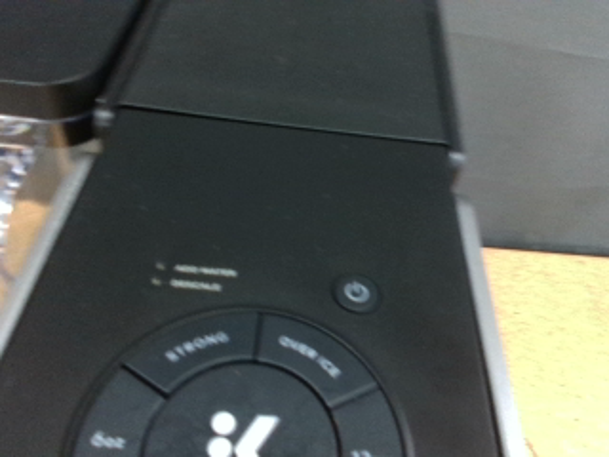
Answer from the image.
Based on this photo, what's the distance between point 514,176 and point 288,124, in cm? around 41 centimeters
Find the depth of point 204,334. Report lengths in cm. around 13 centimeters
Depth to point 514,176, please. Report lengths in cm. around 55 centimeters
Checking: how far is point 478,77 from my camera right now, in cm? around 48 centimeters
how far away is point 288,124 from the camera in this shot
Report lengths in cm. around 19 centimeters
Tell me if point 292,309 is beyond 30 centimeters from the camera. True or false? false
